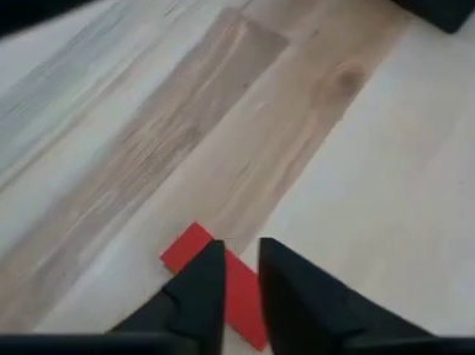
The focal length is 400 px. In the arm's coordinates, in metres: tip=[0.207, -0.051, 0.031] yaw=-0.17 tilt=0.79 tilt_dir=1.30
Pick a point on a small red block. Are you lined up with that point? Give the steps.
Small red block: at (242, 297)
Where the gripper would land if lowered straight down: (222, 293)
Error right in the image ≈ 0.008 m
Error up in the image ≈ -0.003 m
Image right, in the arm's axes = (cos(yaw), sin(yaw)) = (cos(-0.17), sin(-0.17)) = (0.986, -0.169)
Image up, in the arm's axes = (-sin(yaw), cos(yaw)) = (0.169, 0.986)
Move = error right · image right + error up · image up = 0.008 · (0.986, -0.169) + (-0.003) · (0.169, 0.986) = (0.007, -0.004) m
New position = tip + move = (0.207, -0.051) + (0.007, -0.004) = (0.214, -0.055) m
Distance to move = √(0.007² + (-0.004)²) = 0.008 m
Lined up (within 0.02 m)? 0.008 < 0.02, so yes
